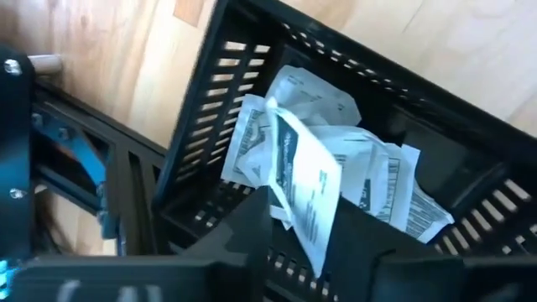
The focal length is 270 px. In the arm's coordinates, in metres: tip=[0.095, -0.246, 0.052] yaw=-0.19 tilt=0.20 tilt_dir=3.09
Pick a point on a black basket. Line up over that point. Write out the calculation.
Black basket: at (210, 92)
Where the gripper would land: (306, 152)
Error right in the picture ≈ -0.036 m
Error up in the picture ≈ 0.041 m
Picture right, in the arm's axes = (cos(yaw), sin(yaw)) = (cos(-0.19), sin(-0.19)) = (0.982, -0.189)
Picture up, in the arm's axes = (-sin(yaw), cos(yaw)) = (0.189, 0.982)
Move = error right * picture right + error up * picture up = -0.036 * (0.982, -0.189) + 0.041 * (0.189, 0.982) = (-0.028, 0.047) m
New position = tip + move = (0.095, -0.246) + (-0.028, 0.047) = (0.067, -0.199) m
Length of the move = sqrt((-0.028)^2 + 0.047^2) = 0.055 m
Lined up before moving (within 0.02 m)? 0.055 >= 0.02, so no
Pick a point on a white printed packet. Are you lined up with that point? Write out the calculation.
White printed packet: at (306, 197)
Where the gripper would land: (306, 152)
Error right in the picture ≈ 0.005 m
Error up in the picture ≈ 0.009 m (as if seen from straight overhead; perspective puts the point's pixel below the landing spot)
Picture right, in the arm's axes = (cos(yaw), sin(yaw)) = (cos(-0.19), sin(-0.19)) = (0.982, -0.189)
Picture up, in the arm's axes = (-sin(yaw), cos(yaw)) = (0.189, 0.982)
Move = error right * picture right + error up * picture up = 0.005 * (0.982, -0.189) + 0.009 * (0.189, 0.982) = (0.007, 0.008) m
New position = tip + move = (0.095, -0.246) + (0.007, 0.008) = (0.102, -0.238) m
Length of the move = sqrt(0.007^2 + 0.008^2) = 0.011 m
Lined up (within 0.02 m)? 0.011 < 0.02, so yes
